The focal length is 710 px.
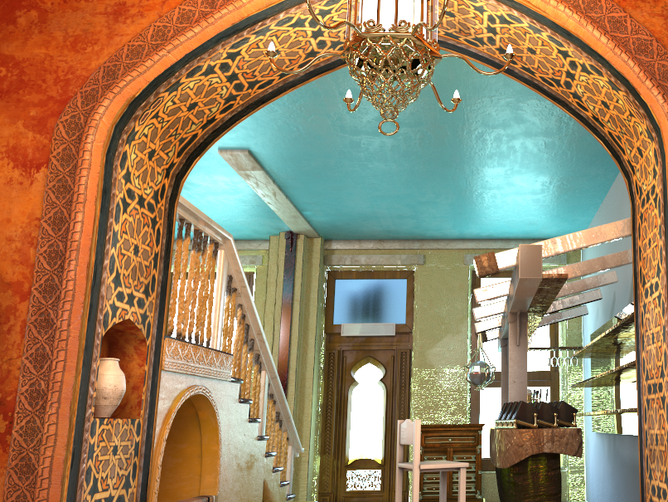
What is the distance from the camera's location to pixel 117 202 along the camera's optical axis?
16.8ft

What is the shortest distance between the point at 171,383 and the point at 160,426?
35 cm

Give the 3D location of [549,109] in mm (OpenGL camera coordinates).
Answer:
(2157, 1461, -7033)

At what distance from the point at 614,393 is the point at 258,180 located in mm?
5369

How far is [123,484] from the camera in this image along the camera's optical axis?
5.16 meters

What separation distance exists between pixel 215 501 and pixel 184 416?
31.9 inches

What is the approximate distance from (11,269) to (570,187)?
6.75m

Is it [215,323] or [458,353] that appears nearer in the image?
[215,323]

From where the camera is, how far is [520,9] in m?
4.79

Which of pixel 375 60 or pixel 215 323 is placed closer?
pixel 375 60

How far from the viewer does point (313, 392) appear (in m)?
11.9

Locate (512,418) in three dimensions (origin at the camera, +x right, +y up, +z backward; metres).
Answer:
(1.40, -1.32, -5.37)

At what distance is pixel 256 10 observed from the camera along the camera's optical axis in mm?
4992

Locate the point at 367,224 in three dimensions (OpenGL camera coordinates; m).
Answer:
(0.54, 0.42, -11.59)

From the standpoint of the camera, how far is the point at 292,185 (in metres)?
9.93

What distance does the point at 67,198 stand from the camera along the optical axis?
4866 mm

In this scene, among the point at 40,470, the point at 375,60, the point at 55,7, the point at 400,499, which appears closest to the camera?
the point at 375,60

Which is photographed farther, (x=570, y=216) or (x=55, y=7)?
(x=570, y=216)

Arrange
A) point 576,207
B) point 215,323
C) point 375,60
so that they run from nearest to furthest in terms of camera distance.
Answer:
point 375,60 < point 215,323 < point 576,207

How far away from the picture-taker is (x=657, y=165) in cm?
447

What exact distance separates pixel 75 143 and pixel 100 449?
1.91 meters

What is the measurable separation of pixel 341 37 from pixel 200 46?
43.7 inches

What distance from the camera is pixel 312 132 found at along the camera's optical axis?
8113 mm
